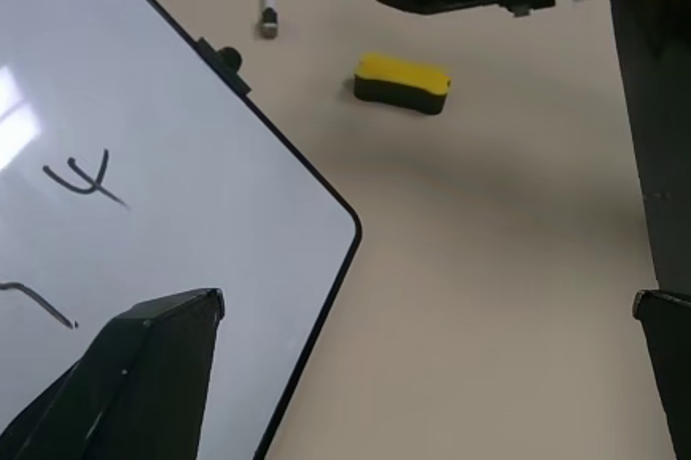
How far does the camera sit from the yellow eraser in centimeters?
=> 43.5 cm
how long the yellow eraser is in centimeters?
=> 6.6 cm
